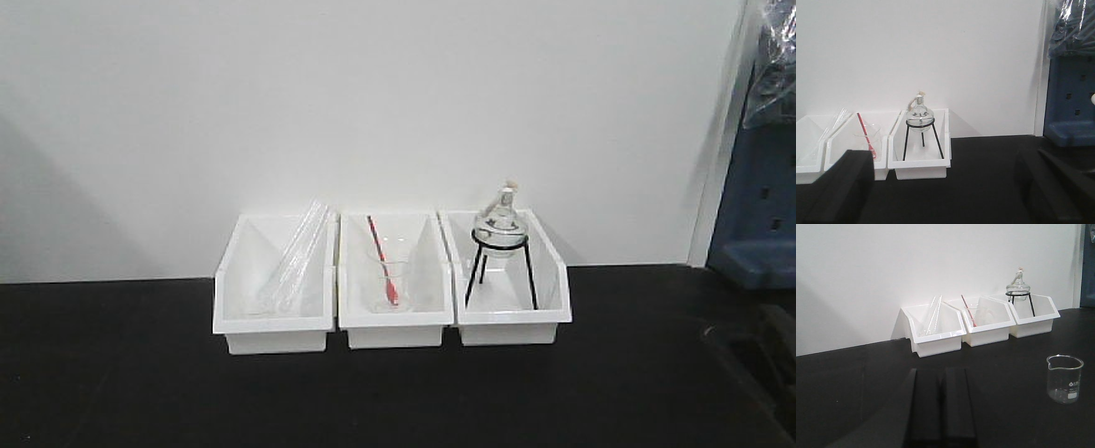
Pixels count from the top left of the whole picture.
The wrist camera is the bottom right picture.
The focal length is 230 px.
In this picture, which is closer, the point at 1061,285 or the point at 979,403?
the point at 979,403

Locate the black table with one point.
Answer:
(851, 378)

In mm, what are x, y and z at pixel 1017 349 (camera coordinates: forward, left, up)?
(648, -215, -67)

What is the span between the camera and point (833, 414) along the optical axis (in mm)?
432

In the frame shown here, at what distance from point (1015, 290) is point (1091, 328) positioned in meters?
0.276

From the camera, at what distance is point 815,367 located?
64.9cm

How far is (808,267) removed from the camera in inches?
27.48

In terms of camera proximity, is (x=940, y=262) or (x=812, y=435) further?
(x=940, y=262)

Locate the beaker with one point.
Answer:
[1064, 379]

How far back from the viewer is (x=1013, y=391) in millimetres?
456

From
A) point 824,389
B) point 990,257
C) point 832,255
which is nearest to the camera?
point 824,389

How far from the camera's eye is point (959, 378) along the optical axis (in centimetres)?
10.2

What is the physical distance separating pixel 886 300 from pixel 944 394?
28.74 inches

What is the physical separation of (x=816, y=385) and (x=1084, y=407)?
56.0cm

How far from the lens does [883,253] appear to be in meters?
0.750

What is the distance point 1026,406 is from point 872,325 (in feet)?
1.857

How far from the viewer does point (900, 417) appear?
0.252 ft

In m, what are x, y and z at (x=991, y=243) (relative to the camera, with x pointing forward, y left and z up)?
(0.851, -0.189, 0.303)

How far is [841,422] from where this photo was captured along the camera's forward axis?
411mm
